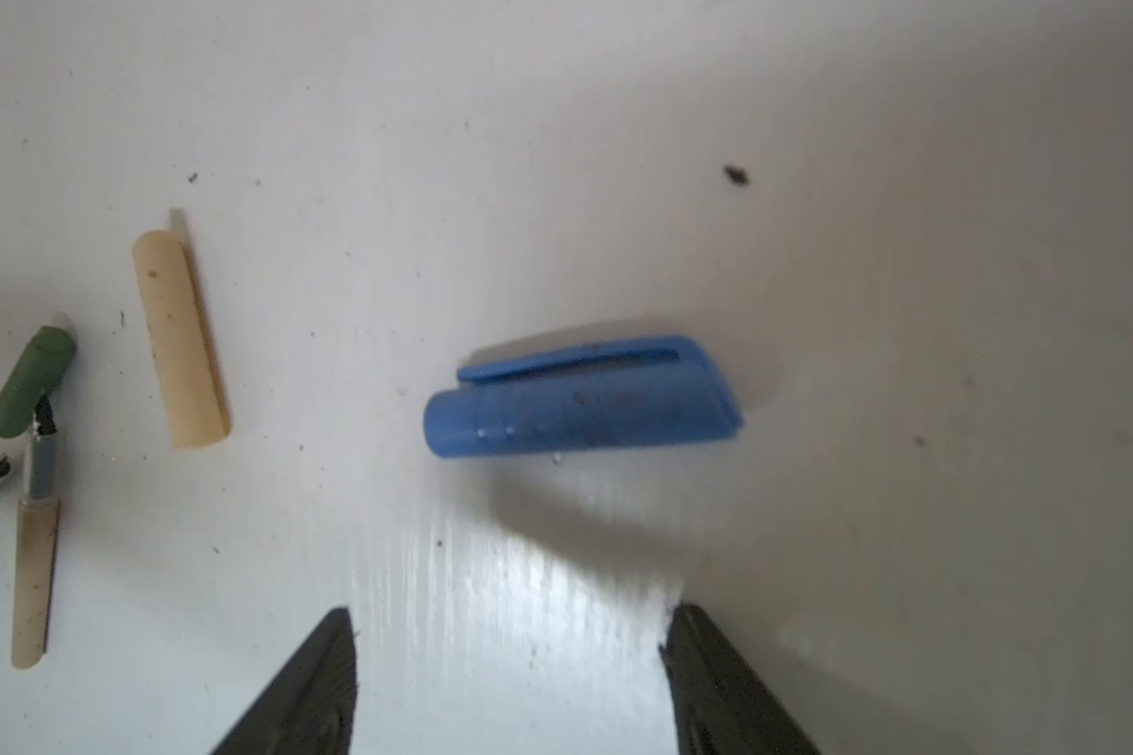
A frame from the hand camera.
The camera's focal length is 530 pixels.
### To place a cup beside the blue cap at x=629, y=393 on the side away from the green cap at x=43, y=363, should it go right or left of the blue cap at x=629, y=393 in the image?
Right.

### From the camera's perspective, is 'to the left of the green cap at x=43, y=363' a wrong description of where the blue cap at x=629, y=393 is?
Yes.

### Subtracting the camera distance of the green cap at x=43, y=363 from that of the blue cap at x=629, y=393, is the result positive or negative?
Negative.

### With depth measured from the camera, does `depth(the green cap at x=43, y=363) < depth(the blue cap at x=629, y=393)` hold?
No.

